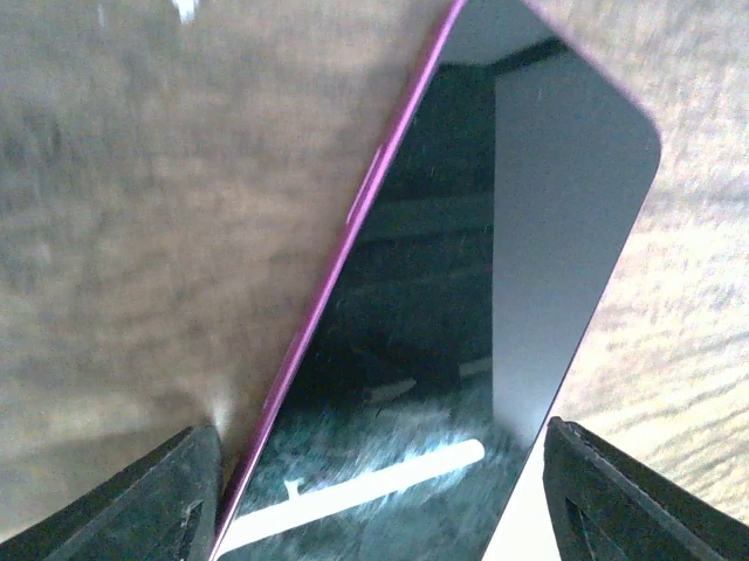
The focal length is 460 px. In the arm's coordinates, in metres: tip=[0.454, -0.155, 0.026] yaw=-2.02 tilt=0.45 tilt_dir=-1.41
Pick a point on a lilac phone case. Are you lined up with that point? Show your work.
Lilac phone case: pixel (427, 63)
Going straight down, the gripper lands at: (367, 432)
Gap right in the image ≈ 0.015 m
Gap up in the image ≈ 0.079 m
Image right, in the arm's axes = (cos(yaw), sin(yaw)) = (cos(-2.02), sin(-2.02)) = (-0.434, -0.901)
Image up, in the arm's axes = (-sin(yaw), cos(yaw)) = (0.901, -0.434)
Move = gap right × image right + gap up × image up = 0.015 × (-0.434, -0.901) + 0.079 × (0.901, -0.434) = (0.065, -0.048) m
Goal = tip + move = (0.454, -0.155) + (0.065, -0.048) = (0.519, -0.203) m
Length of the move = √(0.065² + (-0.048)²) = 0.081 m
Lined up (within 0.02 m)? 0.081 ≥ 0.02, so no
